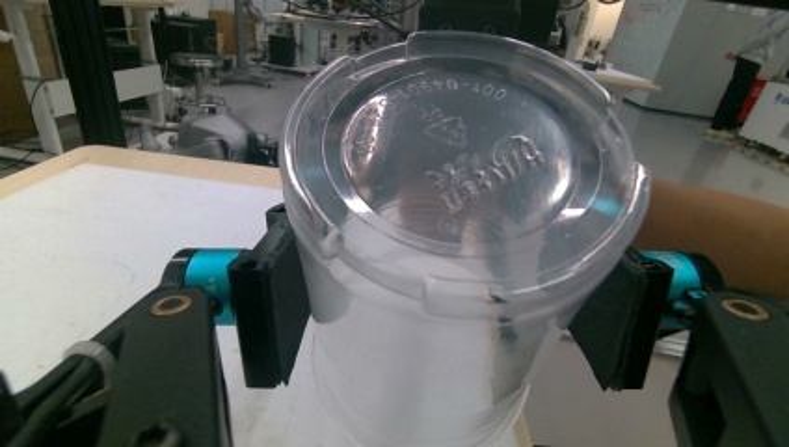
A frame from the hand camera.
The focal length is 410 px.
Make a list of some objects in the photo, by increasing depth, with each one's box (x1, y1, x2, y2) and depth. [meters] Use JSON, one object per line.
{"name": "white desk", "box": [0, 147, 348, 447], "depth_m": 0.388}
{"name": "white desk", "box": [0, 0, 181, 155], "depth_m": 1.769}
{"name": "metal stool", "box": [169, 52, 225, 114], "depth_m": 2.655}

